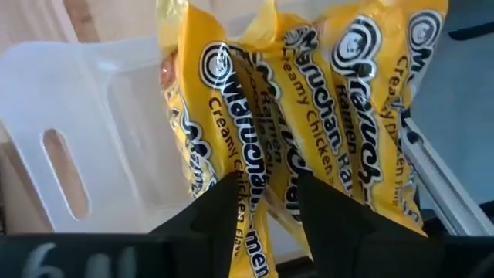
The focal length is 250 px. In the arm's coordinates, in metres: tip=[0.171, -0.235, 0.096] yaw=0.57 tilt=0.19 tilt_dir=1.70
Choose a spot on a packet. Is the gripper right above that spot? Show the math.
Packet: at (220, 147)
Where the gripper would land: (269, 179)
Offset right in the image ~ -0.022 m
Offset up in the image ~ 0.016 m
Image right, in the arm's axes = (cos(yaw), sin(yaw)) = (cos(0.57), sin(0.57)) = (0.842, 0.540)
Image up, in the arm's axes = (-sin(yaw), cos(yaw)) = (-0.540, 0.842)
Move = offset right * image right + offset up * image up = -0.022 * (0.842, 0.540) + 0.016 * (-0.540, 0.842) = (-0.027, 0.002) m
Target = tip + move = (0.171, -0.235) + (-0.027, 0.002) = (0.144, -0.233) m
Length of the move = sqrt((-0.027)**2 + 0.002**2) = 0.027 m
Lined up (within 0.02 m)? 0.027 >= 0.02, so no
